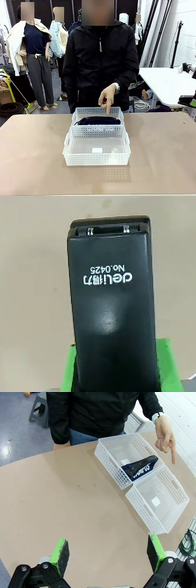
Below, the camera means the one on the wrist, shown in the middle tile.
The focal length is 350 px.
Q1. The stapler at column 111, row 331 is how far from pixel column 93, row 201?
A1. 26.6 centimetres.

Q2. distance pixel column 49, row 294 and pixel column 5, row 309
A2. 5.6 centimetres.

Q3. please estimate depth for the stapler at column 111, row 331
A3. 11.7 centimetres.

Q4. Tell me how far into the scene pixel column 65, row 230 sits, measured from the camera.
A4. 36.9 centimetres.

